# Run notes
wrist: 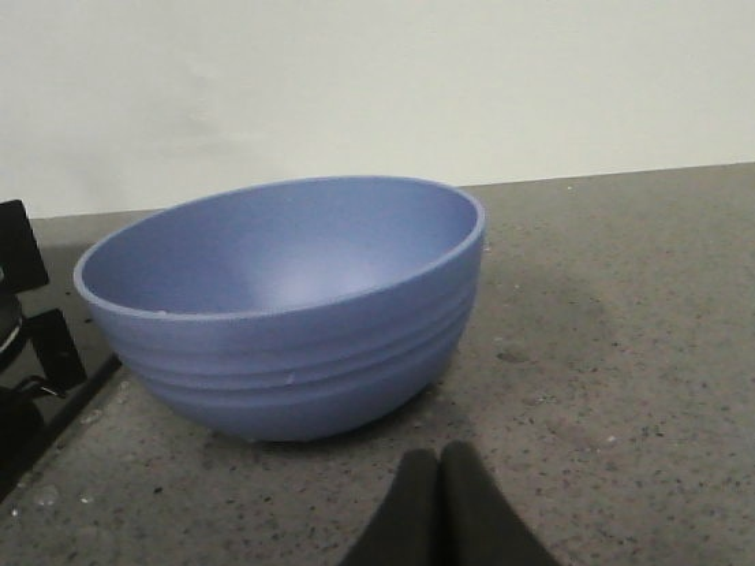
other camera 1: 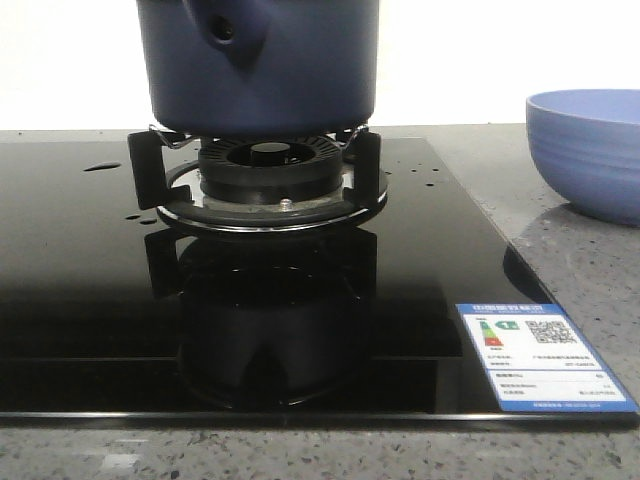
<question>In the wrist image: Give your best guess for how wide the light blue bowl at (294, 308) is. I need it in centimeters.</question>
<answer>12.0 centimetres</answer>
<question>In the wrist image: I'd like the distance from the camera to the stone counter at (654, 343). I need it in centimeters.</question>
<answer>29.6 centimetres</answer>
